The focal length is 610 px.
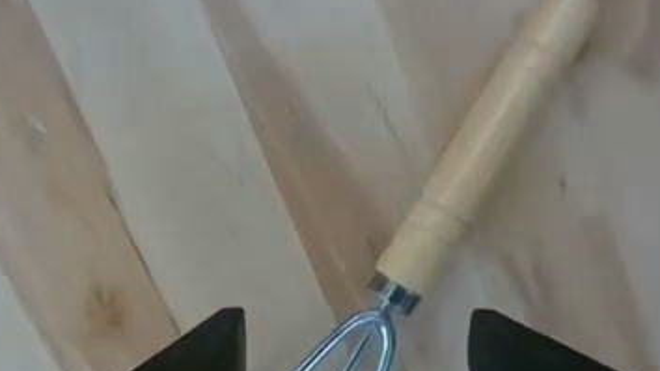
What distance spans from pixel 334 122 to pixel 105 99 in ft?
0.224

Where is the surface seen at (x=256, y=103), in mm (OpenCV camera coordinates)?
(-22, -24, 182)

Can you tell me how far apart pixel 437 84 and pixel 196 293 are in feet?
0.321

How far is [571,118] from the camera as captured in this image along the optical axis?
7.53 inches

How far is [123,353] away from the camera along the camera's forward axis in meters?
0.187

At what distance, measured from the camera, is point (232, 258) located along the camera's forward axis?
0.611 feet

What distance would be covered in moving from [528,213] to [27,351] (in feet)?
0.542

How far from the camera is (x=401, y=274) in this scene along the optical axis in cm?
17.5

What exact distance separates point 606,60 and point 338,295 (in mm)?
109

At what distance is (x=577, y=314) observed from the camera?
19.9 cm

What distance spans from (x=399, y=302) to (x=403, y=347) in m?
0.024

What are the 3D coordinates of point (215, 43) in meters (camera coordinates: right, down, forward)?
(-0.034, -0.041, 0.179)

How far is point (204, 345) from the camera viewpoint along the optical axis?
3.39 inches

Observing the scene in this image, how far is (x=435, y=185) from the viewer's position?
0.596 ft

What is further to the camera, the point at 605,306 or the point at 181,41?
the point at 605,306

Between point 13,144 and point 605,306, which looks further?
point 605,306

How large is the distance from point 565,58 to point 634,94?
28 mm

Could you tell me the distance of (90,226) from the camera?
0.594 feet

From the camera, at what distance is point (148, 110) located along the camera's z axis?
0.587 ft

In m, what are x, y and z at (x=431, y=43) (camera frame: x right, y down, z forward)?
(0.030, -0.042, 0.184)
